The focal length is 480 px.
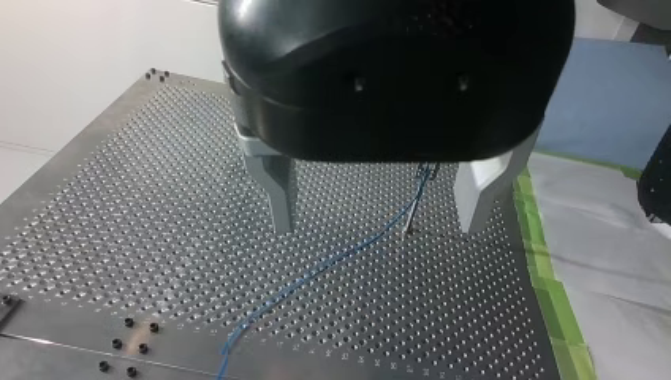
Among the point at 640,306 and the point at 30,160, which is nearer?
the point at 640,306

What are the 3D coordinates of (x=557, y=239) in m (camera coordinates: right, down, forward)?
(0.380, 0.061, 0.845)

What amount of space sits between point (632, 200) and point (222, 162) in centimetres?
84.7

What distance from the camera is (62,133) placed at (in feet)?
5.857

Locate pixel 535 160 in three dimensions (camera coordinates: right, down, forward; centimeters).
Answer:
(42.9, -9.8, 106.2)

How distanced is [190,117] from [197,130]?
1.92 inches

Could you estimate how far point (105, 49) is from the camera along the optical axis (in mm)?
1565

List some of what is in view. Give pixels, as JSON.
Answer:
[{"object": "cable", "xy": [333, 262]}]

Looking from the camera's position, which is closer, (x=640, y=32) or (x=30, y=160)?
(x=640, y=32)

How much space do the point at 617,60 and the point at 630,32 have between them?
260mm

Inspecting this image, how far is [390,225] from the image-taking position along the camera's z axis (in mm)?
773

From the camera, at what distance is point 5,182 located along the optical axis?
1.702 metres

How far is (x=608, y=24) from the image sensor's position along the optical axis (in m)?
1.529

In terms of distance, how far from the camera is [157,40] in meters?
1.527

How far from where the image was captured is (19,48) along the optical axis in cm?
158.7

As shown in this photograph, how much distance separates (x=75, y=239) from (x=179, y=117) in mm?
370

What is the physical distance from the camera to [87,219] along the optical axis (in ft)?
2.259

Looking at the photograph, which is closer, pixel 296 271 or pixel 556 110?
pixel 296 271
